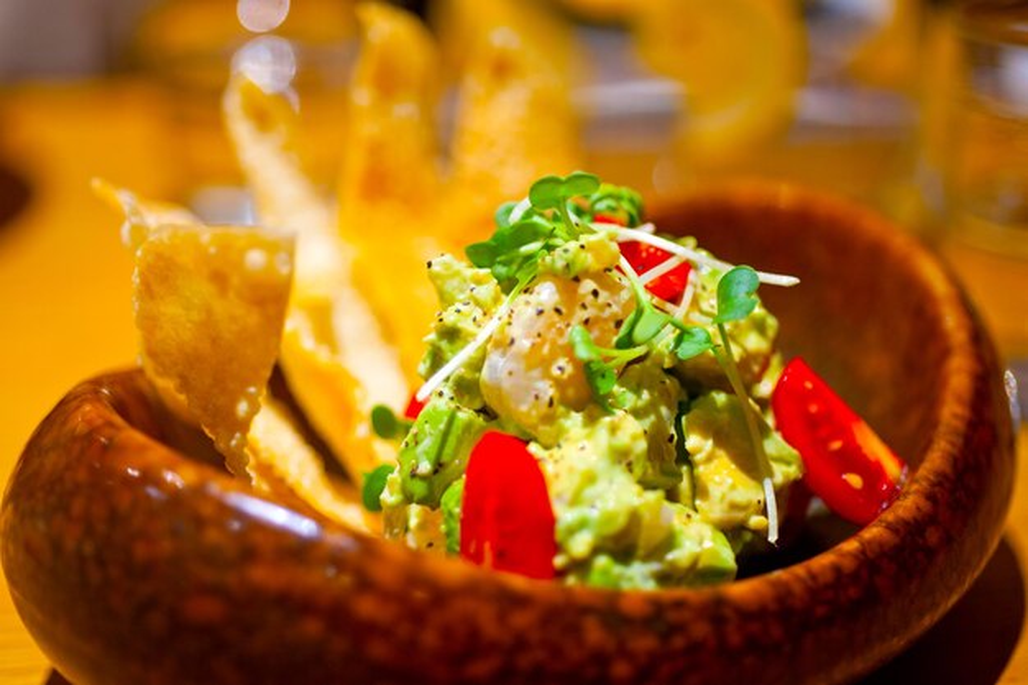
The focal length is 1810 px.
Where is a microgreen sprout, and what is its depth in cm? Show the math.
Position in the image: (728, 312)
Edges: (728, 273), (771, 542)
Size in the image = sqrt((771 - 728)^2 + (542 - 273)^2) = 272 px
Actual size ≈ 4.7 cm
Distance from the camera = focal length * actual size / size in the image = 1810 * 4.7 / 272 = 31.3 cm
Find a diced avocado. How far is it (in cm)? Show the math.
Position in the image: (733, 462)
Edges: (710, 393), (754, 528)
Size in the image = sqrt((754 - 710)^2 + (528 - 393)^2) = 142 px
Actual size ≈ 2.4 cm
Distance from the camera = focal length * actual size / size in the image = 1810 * 2.4 / 142 = 30.6 cm
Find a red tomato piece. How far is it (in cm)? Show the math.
Position in the image: (835, 447)
Edges: (782, 372), (881, 511)
Size in the image = sqrt((881 - 782)^2 + (511 - 372)^2) = 171 px
Actual size ≈ 3.0 cm
Distance from the camera = focal length * actual size / size in the image = 1810 * 3.0 / 171 = 31.8 cm
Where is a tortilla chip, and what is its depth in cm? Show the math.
Position in the image: (321, 291)
Edges: (248, 81), (373, 465)
Size in the image = sqrt((373 - 248)^2 + (465 - 81)^2) = 404 px
Actual size ≈ 9.0 cm
Distance from the camera = focal length * actual size / size in the image = 1810 * 9.0 / 404 = 40.3 cm
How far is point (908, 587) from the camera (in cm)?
28.7
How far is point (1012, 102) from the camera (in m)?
0.464
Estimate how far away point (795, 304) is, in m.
0.397
